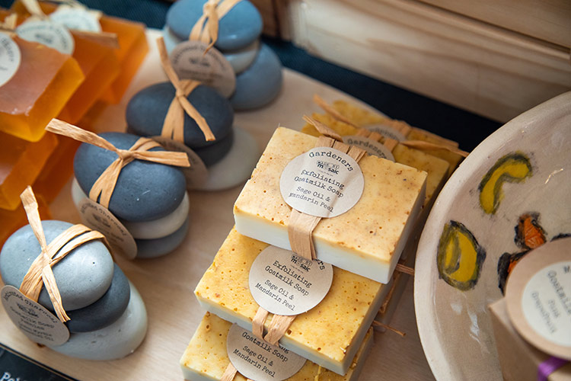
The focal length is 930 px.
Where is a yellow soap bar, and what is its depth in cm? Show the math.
Location: (310, 327)
Endpoints: (205, 273), (366, 330)
Apparent size = √((366 - 205)² + (330 - 273)²) = 171 px
Real size ≈ 7.3 cm
Distance = focal length × real size / apparent size = 930 × 7.3 / 171 = 39.7 cm
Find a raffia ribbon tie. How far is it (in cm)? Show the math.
Location: (120, 161)
Endpoints: (46, 129), (189, 166)
Apparent size = √((189 - 46)² + (166 - 129)²) = 148 px
Real size ≈ 6.8 cm
Distance = focal length × real size / apparent size = 930 × 6.8 / 148 = 42.7 cm
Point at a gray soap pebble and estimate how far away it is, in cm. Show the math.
Location: (132, 180)
Endpoints: (76, 152), (178, 204)
Apparent size = √((178 - 76)² + (204 - 152)²) = 114 px
Real size ≈ 5.3 cm
Distance = focal length × real size / apparent size = 930 × 5.3 / 114 = 43.2 cm
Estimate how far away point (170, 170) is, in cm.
44.0
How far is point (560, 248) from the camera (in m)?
0.379
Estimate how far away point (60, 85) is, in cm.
46.7
